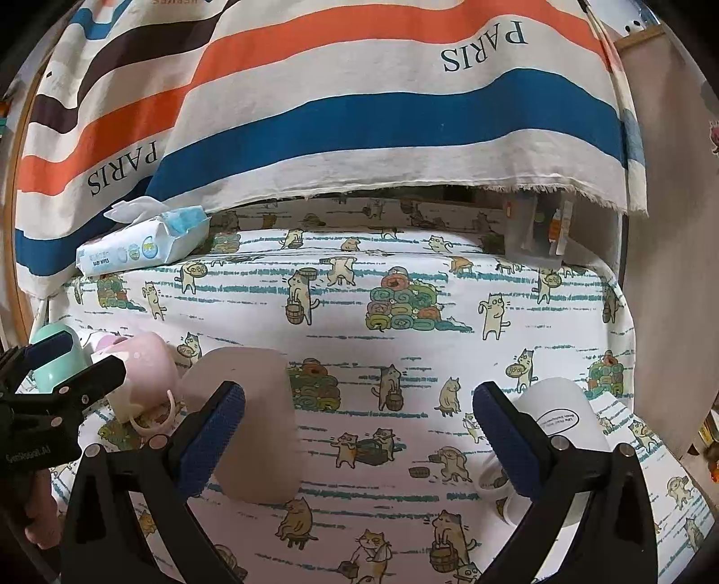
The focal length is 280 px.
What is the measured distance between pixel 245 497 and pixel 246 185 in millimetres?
337

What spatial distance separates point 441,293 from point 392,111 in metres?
0.200

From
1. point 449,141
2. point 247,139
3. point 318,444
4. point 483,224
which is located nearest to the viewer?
point 318,444

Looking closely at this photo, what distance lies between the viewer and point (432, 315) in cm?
26.5

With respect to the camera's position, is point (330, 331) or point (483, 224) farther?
point (483, 224)

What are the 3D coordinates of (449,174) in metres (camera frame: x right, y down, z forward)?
(0.099, -0.140, 0.268)

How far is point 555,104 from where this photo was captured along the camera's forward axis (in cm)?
14.4

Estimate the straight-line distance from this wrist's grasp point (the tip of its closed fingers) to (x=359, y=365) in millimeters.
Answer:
154

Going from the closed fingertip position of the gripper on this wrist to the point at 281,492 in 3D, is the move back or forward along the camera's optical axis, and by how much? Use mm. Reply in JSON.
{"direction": "forward", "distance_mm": 28}

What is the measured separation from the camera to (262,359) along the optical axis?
0.171 m

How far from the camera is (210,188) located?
31.5 cm

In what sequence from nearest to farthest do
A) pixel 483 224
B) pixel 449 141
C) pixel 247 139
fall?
pixel 449 141 < pixel 247 139 < pixel 483 224

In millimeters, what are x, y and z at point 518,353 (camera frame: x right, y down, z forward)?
(179, 57, 269)

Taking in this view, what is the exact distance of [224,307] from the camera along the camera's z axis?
10.53 inches

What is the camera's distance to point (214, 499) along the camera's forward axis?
0.149 m

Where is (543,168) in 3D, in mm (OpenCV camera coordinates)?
(153, -111, 171)

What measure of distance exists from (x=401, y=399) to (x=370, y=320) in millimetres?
93

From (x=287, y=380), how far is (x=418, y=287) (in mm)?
152

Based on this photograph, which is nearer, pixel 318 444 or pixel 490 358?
pixel 318 444

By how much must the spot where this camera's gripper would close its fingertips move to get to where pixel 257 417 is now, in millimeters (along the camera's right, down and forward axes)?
(-58, 27, 8)

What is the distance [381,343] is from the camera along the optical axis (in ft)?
0.898

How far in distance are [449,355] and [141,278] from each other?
37.4 cm

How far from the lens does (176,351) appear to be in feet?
0.952

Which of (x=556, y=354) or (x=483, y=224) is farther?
(x=483, y=224)

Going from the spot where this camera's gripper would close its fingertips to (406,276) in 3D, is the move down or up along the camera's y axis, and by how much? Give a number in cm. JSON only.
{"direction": "up", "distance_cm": 6.1}

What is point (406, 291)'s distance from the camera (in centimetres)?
25.9

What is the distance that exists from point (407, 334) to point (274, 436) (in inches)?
6.52
